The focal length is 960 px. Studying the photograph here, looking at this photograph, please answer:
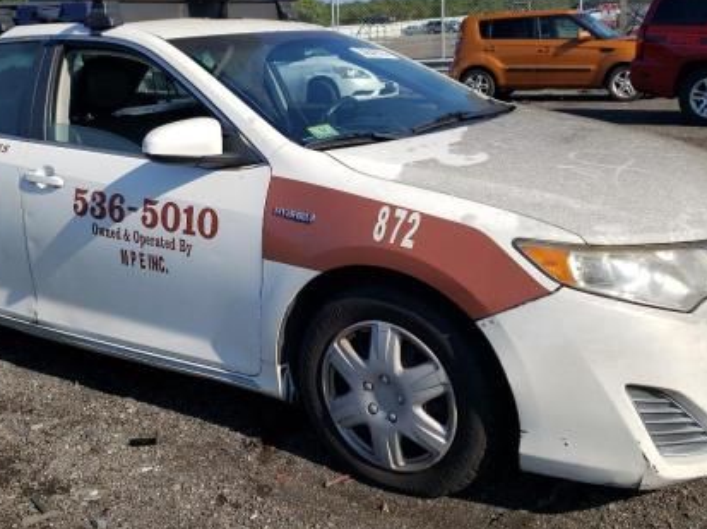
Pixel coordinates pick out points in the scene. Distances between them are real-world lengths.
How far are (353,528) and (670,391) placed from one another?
1.05 metres

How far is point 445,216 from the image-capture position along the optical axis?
9.58 feet

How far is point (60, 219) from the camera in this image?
3.80 m

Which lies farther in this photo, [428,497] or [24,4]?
[24,4]

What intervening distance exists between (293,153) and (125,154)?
78 cm

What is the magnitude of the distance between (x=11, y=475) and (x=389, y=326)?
4.92ft

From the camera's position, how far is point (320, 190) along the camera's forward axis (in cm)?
315

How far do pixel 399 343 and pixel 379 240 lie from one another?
0.34m

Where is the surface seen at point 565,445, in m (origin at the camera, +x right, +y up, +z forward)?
(0.61, -0.52, 2.87)

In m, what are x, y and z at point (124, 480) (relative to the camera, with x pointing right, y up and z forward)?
(-0.80, -0.76, 3.39)

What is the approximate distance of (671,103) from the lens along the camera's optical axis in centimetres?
1496

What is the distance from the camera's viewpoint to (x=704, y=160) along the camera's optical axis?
3.66 metres

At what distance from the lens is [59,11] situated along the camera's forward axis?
4176mm

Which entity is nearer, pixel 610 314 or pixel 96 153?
pixel 610 314

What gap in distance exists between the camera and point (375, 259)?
118 inches

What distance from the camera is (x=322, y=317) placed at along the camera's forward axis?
3200mm

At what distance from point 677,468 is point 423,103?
6.07 ft

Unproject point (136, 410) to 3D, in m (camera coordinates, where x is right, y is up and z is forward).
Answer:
(-0.90, -0.60, 3.98)

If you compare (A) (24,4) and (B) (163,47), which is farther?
(A) (24,4)

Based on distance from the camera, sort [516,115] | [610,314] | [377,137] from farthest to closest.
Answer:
[516,115]
[377,137]
[610,314]

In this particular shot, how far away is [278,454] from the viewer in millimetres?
3560

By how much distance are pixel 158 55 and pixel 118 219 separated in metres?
0.67

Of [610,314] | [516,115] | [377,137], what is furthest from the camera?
[516,115]
